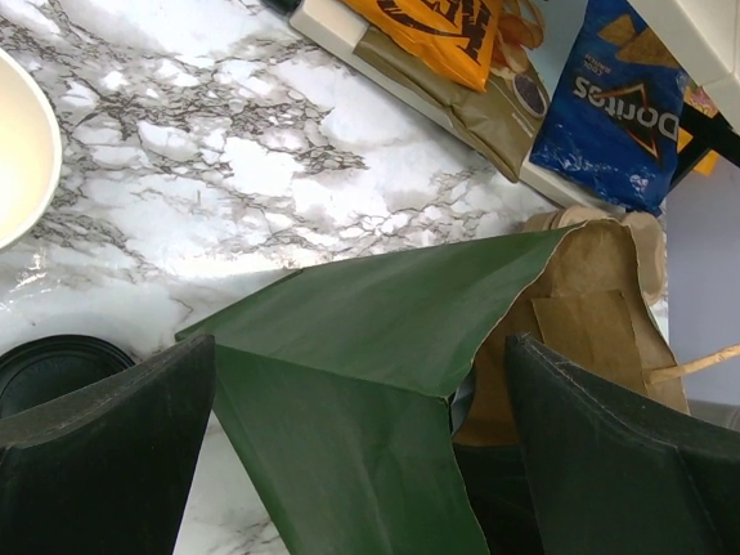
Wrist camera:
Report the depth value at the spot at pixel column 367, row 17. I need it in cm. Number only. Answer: 40.0
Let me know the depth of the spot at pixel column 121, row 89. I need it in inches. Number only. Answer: 13.2
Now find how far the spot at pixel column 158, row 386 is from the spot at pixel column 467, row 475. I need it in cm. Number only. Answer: 14.5
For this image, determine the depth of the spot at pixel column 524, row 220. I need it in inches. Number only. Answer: 22.2
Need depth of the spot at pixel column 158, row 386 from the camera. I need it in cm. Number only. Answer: 11.1
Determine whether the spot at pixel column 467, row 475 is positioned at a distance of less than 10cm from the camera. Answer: Nope
